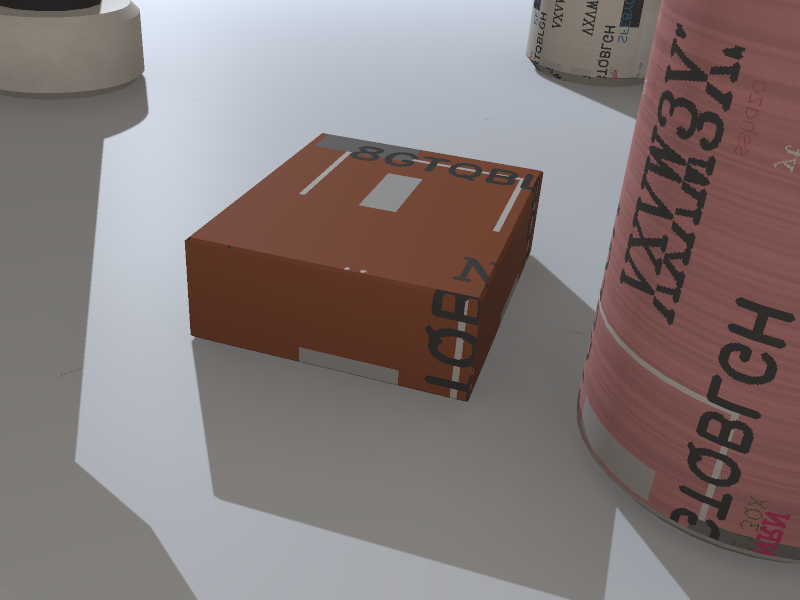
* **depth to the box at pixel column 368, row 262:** 0.20 m
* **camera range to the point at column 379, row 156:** 0.26 m
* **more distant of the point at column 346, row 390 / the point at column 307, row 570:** the point at column 346, row 390
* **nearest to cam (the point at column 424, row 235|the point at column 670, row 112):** the point at column 670, row 112
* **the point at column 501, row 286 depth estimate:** 0.22 m
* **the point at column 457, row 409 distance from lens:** 0.20 m
